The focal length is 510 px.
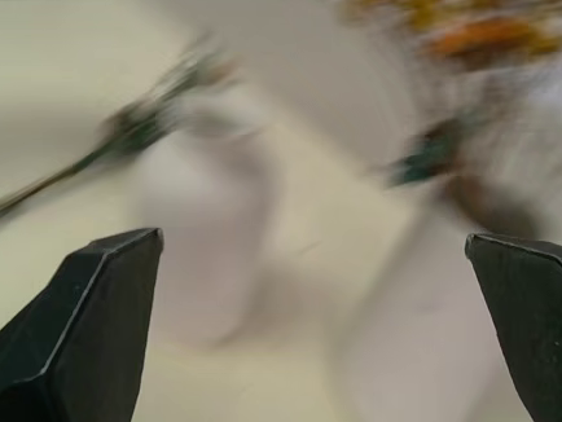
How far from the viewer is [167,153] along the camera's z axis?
244 millimetres

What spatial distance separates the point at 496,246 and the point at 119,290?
67 millimetres

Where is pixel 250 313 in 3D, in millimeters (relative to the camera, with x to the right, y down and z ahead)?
(-20, 68, 342)

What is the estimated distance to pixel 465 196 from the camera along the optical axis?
0.22m

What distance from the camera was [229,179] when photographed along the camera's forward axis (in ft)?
0.82

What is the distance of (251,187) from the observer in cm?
26.1

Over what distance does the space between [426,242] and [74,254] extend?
6.89 inches

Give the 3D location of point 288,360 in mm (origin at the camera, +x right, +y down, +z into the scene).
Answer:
(4, 93, 321)

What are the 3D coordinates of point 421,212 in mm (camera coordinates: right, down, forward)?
(65, 1, 237)

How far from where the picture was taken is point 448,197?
22.5 centimetres

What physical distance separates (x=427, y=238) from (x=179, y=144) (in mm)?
122

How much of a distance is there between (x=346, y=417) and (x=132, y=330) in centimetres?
24.2

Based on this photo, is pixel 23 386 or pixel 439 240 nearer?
pixel 23 386

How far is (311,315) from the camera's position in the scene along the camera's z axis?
35.3 cm

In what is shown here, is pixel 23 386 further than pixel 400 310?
No

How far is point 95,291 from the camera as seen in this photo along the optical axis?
0.226 feet

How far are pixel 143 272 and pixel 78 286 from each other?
0.03m

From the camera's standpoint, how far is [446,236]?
8.61 inches

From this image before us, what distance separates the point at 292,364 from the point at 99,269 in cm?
26.4

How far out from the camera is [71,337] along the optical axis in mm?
62
